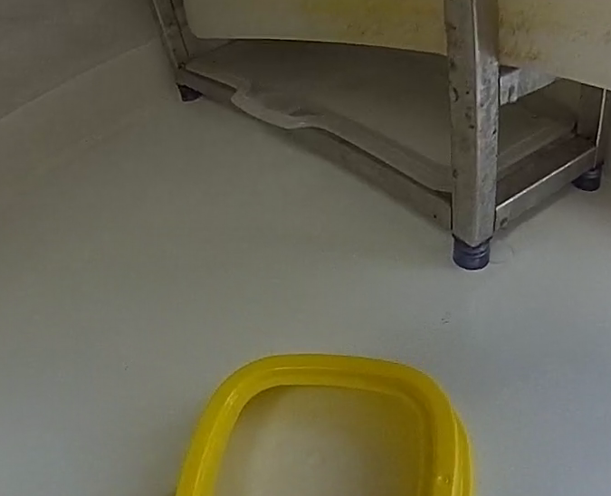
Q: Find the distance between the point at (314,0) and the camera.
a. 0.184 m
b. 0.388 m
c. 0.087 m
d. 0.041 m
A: a.
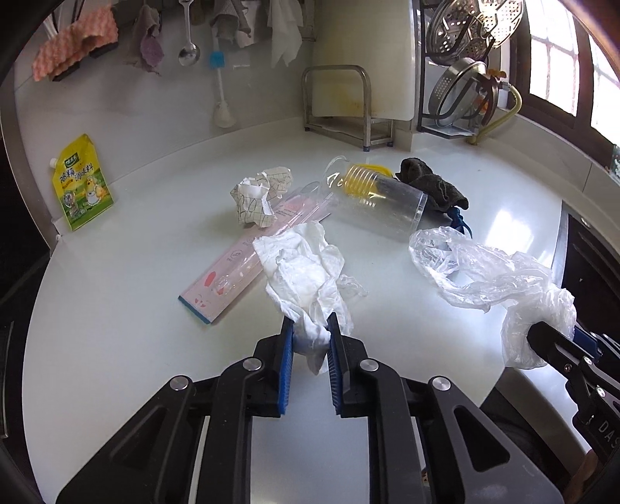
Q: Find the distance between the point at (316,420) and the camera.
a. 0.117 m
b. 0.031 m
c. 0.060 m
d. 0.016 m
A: a.
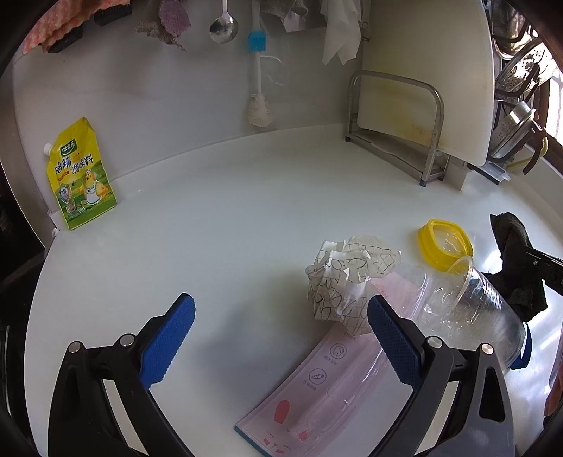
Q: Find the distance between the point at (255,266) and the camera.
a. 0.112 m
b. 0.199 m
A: b.
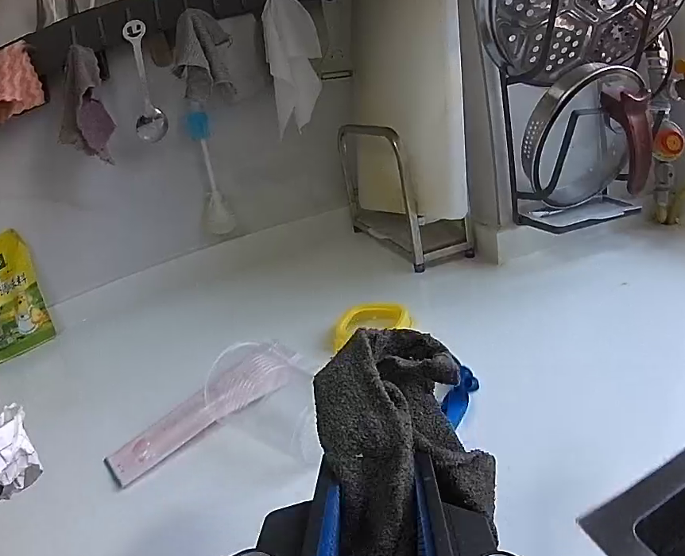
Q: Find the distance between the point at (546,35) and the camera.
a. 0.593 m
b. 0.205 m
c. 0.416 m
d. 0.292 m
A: c.
